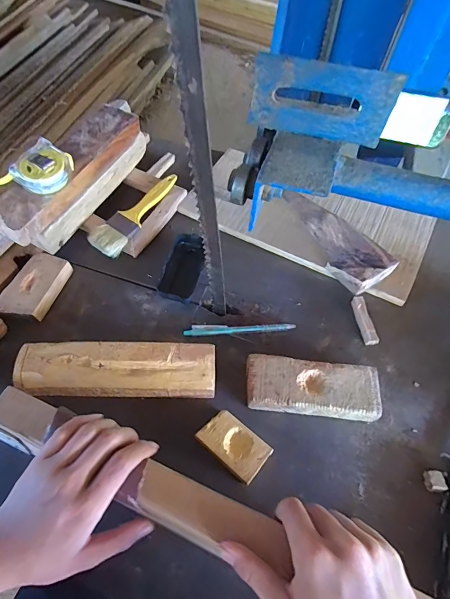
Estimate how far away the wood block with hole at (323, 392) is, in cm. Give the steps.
Edge pixels: (246, 380), (380, 396)
Actual size across the line of sight ≈ 15.2 cm
Size in pixels = √((380 - 246)² + (396 - 380)²) = 135 px
Focal length ≈ 360 px
Depth = focal length × actual size / size in pixels = 360 × 15.2 / 135 = 40.5 cm
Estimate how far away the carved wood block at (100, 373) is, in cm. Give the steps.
Edge pixels: (13, 368), (214, 371)
Actual size across the line of sight ≈ 23.5 cm
Size in pixels = √((214 - 13)² + (371 - 368)²) = 201 px
Depth = focal length × actual size / size in pixels = 360 × 23.5 / 201 = 42.1 cm
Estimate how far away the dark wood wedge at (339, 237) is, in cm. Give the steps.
Edge pixels: (282, 195), (382, 280)
Actual size across the line of sight ≈ 18.5 cm
Size in pixels = √((382 - 282)² + (280 - 195)²) = 131 px
Depth = focal length × actual size / size in pixels = 360 × 18.5 / 131 = 50.8 cm
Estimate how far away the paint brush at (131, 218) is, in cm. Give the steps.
Edge pixels: (174, 174), (98, 251)
Actual size across the line of sight ≈ 16.2 cm
Size in pixels = √((174 - 98)² + (251 - 174)²) = 108 px
Depth = focal length × actual size / size in pixels = 360 × 16.2 / 108 = 54.0 cm
